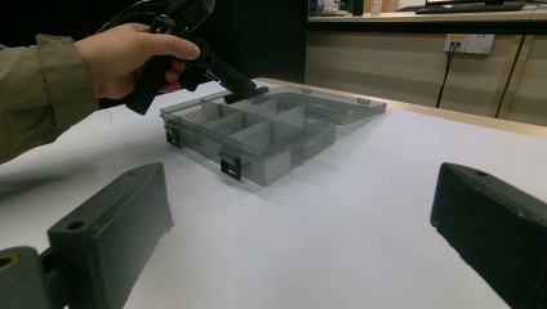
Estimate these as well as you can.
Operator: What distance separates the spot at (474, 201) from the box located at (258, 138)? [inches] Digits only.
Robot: 9.7
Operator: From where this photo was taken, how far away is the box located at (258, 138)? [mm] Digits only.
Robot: 309
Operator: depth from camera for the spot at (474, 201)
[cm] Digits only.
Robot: 7.5
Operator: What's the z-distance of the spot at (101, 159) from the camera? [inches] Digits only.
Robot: 13.6
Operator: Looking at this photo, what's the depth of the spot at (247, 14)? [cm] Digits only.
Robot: 107.6
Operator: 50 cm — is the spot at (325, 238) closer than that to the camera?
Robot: Yes
